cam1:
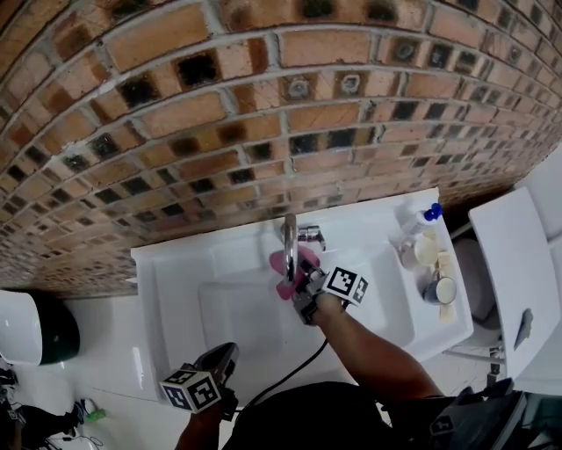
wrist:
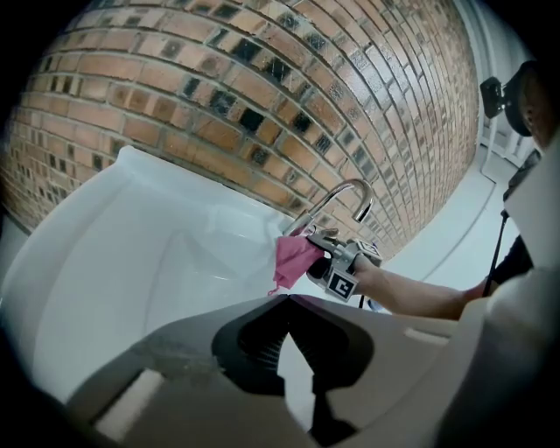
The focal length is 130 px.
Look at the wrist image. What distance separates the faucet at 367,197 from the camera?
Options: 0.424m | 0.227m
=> 0.227m
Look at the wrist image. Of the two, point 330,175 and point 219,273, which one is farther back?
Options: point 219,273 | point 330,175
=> point 330,175
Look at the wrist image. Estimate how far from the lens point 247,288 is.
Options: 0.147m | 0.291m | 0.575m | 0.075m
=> 0.291m
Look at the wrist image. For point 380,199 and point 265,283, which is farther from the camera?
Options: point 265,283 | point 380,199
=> point 380,199
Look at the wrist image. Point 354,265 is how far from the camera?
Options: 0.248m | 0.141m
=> 0.248m
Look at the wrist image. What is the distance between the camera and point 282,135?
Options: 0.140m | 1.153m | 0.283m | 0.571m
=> 0.283m
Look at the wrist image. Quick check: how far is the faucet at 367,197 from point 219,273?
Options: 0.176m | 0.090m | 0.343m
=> 0.343m
